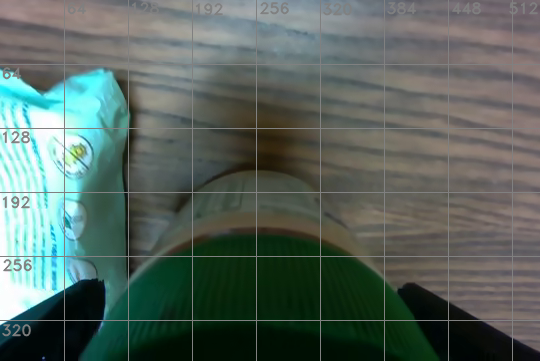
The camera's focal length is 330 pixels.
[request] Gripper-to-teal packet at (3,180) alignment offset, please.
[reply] Left by 0.074 meters; up by 0.030 meters
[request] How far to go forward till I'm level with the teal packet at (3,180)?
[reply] About 0.015 meters
